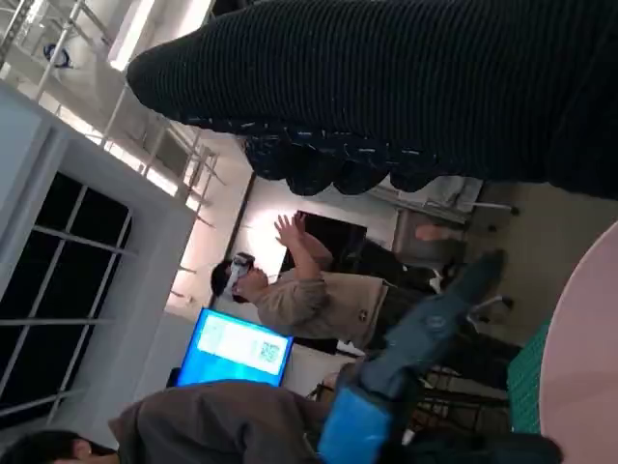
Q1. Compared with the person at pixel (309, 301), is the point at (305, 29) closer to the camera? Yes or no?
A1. Yes.

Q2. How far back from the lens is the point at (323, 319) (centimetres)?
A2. 128.8

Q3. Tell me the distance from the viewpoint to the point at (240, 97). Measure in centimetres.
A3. 7.9

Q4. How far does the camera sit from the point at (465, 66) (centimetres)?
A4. 6.3

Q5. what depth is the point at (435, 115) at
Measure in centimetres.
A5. 6.8

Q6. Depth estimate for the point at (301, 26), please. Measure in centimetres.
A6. 7.2

